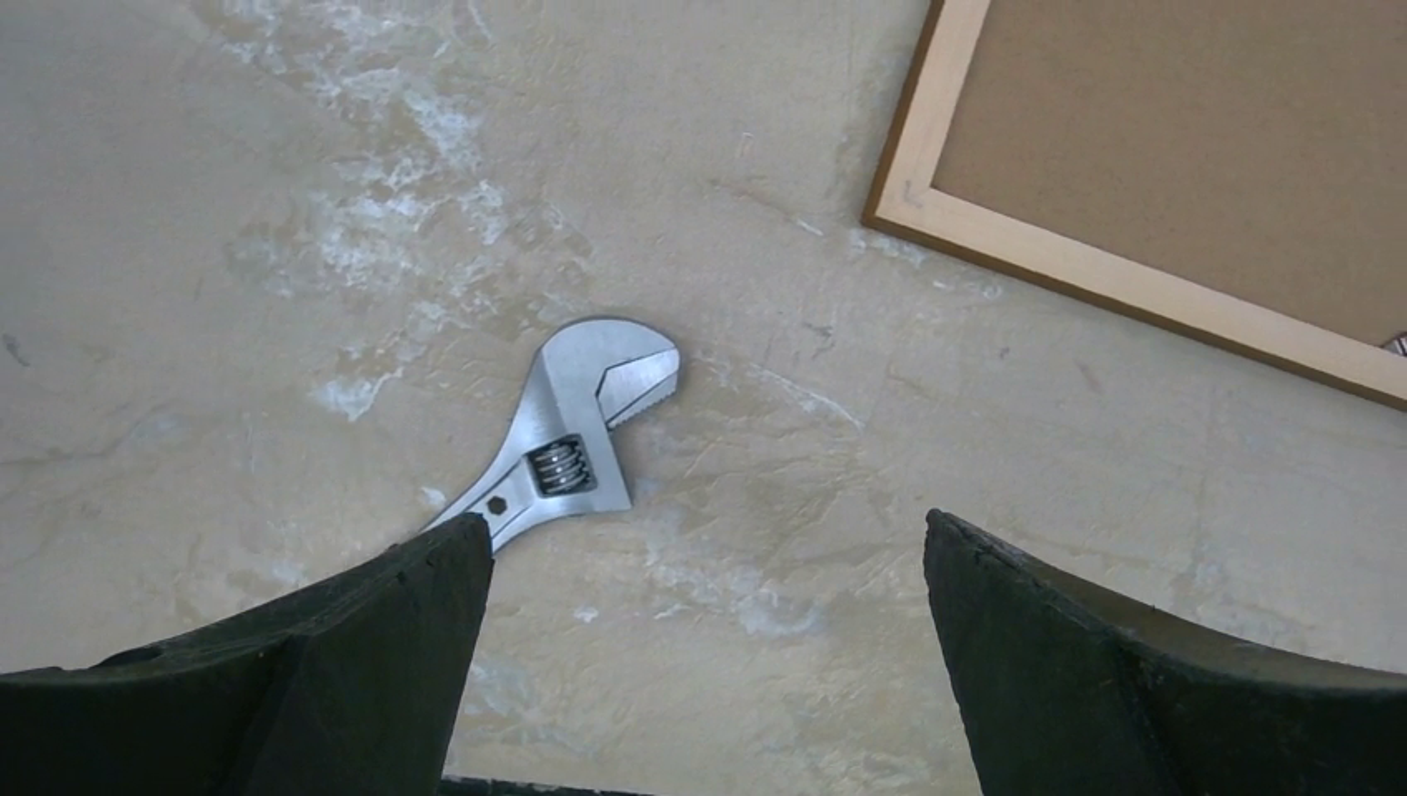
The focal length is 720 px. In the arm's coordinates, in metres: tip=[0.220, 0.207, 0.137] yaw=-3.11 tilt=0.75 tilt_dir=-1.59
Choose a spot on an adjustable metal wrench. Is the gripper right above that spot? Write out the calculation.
Adjustable metal wrench: at (603, 373)
Spot straight below the gripper: (696, 459)
Gap right in the picture ≈ -0.032 m
Gap up in the picture ≈ 0.032 m
Picture right, in the arm's axes = (cos(yaw), sin(yaw)) = (cos(-3.11), sin(-3.11)) = (-1.000, -0.032)
Picture up, in the arm's axes = (-sin(yaw), cos(yaw)) = (0.032, -1.000)
Move = gap right · picture right + gap up · picture up = -0.032 · (-1.000, -0.032) + 0.032 · (0.032, -1.000) = (0.033, -0.031) m
Goal = tip + move = (0.220, 0.207) + (0.033, -0.031) = (0.253, 0.176) m
Distance to move = √(0.033² + (-0.031)²) = 0.045 m
Lined up (within 0.02 m)? 0.045 ≥ 0.02, so no
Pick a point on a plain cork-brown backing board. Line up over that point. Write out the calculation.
Plain cork-brown backing board: at (1145, 145)
Spot straight below the gripper: (696, 459)
Gap right in the picture ≈ 0.162 m
Gap up in the picture ≈ 0.114 m
Picture right, in the arm's axes = (cos(yaw), sin(yaw)) = (cos(-3.11), sin(-3.11)) = (-1.000, -0.032)
Picture up, in the arm's axes = (-sin(yaw), cos(yaw)) = (0.032, -1.000)
Move = gap right · picture right + gap up · picture up = 0.162 · (-1.000, -0.032) + 0.114 · (0.032, -1.000) = (-0.158, -0.119) m
Goal = tip + move = (0.220, 0.207) + (-0.158, -0.119) = (0.062, 0.088) m
Distance to move = √((-0.158)² + (-0.119)²) = 0.198 m
Already lined up (within 0.02 m)? 0.198 ≥ 0.02, so no
